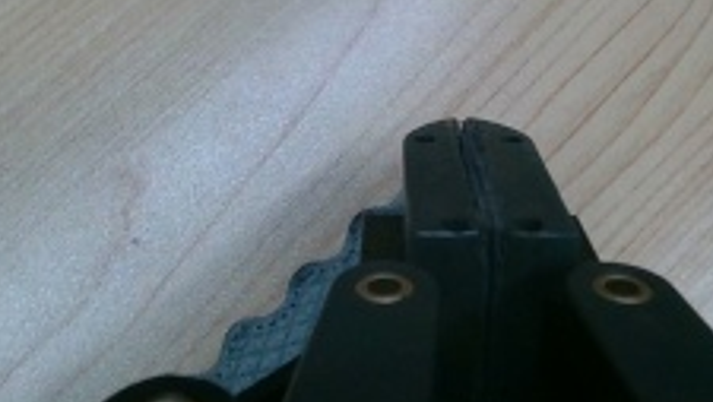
(1) Taking depth into account, what's the distance between point (413, 292) and point (524, 219), in inches? Format: JSON
Solution: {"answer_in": 0.7}
(2) How far into the scene is point (660, 254), counting from the camera, in inches? Format: JSON
Solution: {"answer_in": 4.8}
(3) whats closer to the camera point (676, 201) or point (524, 219)
Format: JSON
Solution: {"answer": "point (524, 219)"}
(4) Let me know the depth of point (533, 52). In inches, please. Format: JSON
Solution: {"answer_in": 5.2}
(5) Where along the depth axis is point (565, 153), counting from the camera, in inches? Format: JSON
Solution: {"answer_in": 5.0}
(6) the depth at point (153, 188), in inches? Format: JSON
Solution: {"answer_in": 4.7}
(7) Distance from point (153, 188) to point (533, 52), in inches? Format: JSON
Solution: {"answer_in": 3.0}
